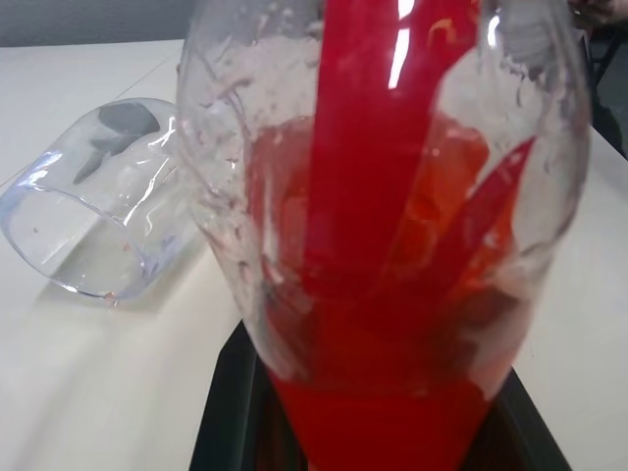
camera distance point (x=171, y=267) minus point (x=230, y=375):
115 millimetres.
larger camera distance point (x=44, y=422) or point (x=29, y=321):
Point (x=29, y=321).
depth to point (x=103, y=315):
162 millimetres.
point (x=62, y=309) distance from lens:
165 millimetres.
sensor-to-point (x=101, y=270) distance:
179 millimetres.
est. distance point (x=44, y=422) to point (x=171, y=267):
74 millimetres.
